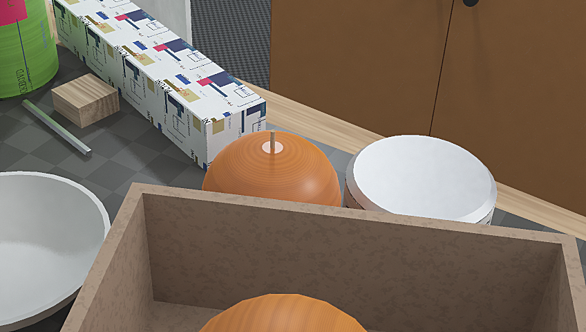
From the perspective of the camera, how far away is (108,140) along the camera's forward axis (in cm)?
50.8

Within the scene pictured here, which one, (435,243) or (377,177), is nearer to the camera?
(435,243)

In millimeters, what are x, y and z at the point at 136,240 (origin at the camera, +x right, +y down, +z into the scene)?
(-71, 34, 352)

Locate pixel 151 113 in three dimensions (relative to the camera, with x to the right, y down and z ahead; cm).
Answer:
(-9.5, -3.5, 51.8)

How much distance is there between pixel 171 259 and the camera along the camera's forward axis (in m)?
0.376

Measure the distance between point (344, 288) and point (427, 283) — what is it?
0.130ft

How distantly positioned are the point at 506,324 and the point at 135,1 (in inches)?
57.37

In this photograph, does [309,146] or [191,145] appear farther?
[191,145]

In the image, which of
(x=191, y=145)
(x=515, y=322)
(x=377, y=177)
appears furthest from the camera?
(x=191, y=145)

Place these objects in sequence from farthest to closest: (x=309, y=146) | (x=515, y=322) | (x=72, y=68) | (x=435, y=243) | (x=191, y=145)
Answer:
(x=72, y=68) > (x=191, y=145) > (x=309, y=146) > (x=515, y=322) > (x=435, y=243)

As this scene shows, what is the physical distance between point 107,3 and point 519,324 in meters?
0.378

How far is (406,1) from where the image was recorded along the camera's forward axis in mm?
1360

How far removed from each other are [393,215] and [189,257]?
101mm

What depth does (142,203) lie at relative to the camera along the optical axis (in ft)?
1.164

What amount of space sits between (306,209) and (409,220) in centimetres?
4.6

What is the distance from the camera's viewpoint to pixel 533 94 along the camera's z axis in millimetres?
1376

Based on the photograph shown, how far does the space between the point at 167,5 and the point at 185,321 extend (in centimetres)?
130.7

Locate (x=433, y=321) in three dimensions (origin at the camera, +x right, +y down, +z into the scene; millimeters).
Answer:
(68, 75, 376)

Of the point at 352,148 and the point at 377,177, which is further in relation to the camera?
the point at 352,148

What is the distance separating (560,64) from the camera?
132.6 centimetres

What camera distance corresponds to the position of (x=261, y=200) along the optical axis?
1.152 feet

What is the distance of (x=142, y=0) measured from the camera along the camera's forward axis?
5.556 ft

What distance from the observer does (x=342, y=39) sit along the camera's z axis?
1449 millimetres
